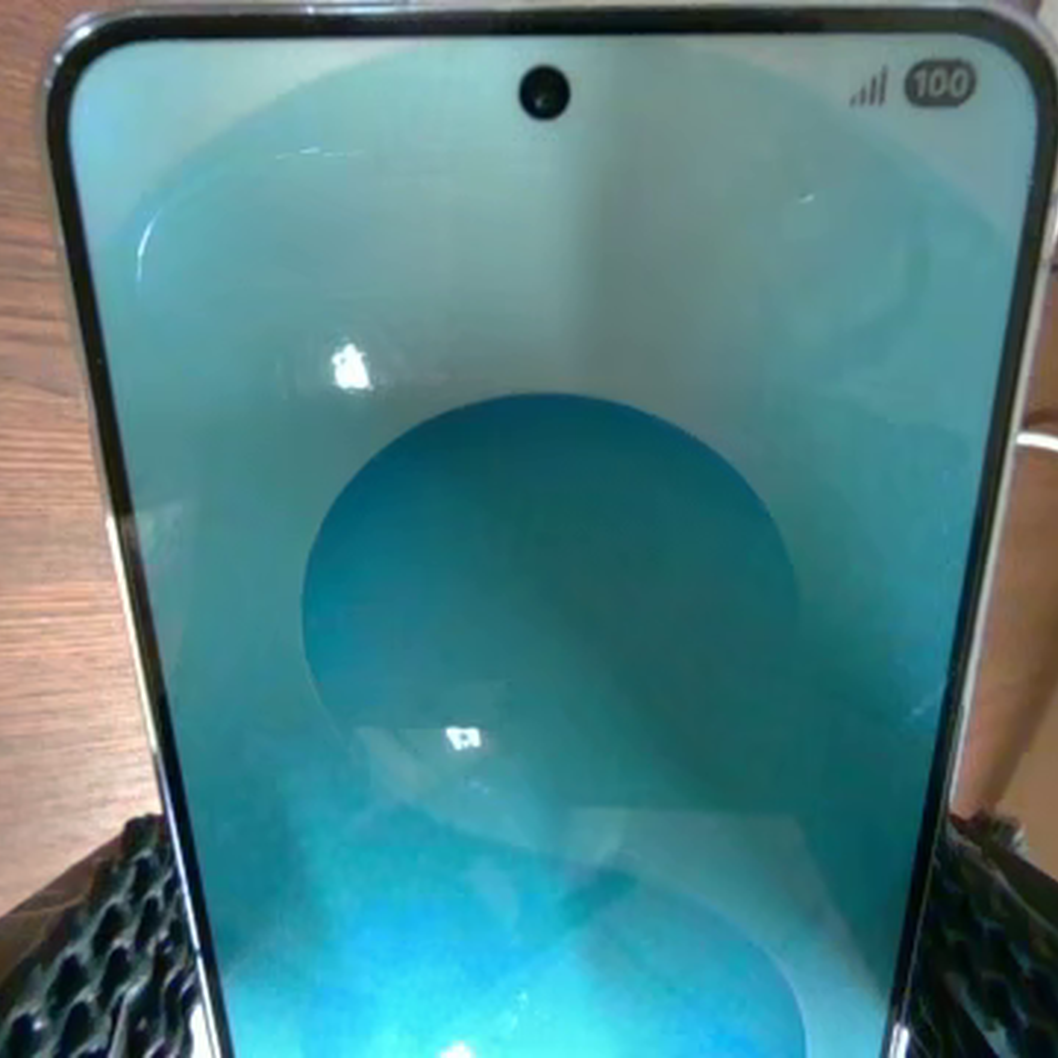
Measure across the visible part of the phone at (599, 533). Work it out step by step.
Real size ≈ 7.1 cm
Endpoints: (113, 533), (994, 533)
Apparent size = 994 - 113 = 881 px
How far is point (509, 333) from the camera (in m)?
0.07
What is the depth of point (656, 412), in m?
0.07
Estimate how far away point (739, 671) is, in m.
0.08
